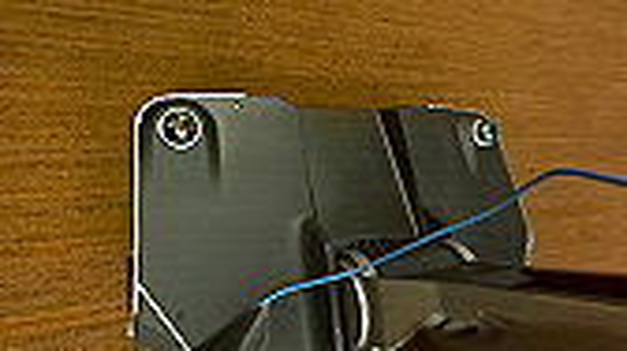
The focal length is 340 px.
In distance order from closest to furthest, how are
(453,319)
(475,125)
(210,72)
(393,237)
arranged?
1. (453,319)
2. (393,237)
3. (475,125)
4. (210,72)

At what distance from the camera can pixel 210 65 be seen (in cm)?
77.8

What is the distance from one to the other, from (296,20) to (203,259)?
67.0cm

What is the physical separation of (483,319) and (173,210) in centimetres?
35.2

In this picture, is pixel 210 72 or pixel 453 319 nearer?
pixel 453 319

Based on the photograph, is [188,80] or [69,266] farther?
[188,80]

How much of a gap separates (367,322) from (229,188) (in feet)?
0.783

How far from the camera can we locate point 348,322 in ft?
1.283

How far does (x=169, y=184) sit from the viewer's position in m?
0.430

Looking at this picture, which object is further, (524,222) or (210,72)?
(210,72)

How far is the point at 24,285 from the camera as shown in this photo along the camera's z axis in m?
0.584

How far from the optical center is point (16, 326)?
571mm

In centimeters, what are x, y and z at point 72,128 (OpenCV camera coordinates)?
(-46.1, -9.0, 64.9)

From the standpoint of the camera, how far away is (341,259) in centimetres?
41.5

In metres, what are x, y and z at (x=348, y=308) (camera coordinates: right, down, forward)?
(0.041, 0.153, 0.391)

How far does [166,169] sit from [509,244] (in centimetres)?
58.2

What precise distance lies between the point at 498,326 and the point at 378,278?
0.143m

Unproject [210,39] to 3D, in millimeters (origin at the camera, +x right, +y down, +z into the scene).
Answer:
(-239, -318, 790)

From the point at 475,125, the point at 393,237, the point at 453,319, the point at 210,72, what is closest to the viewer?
the point at 453,319

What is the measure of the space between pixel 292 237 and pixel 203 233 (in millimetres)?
115

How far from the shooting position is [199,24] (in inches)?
30.96

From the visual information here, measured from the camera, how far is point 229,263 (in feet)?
1.387

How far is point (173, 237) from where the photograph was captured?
41.5cm
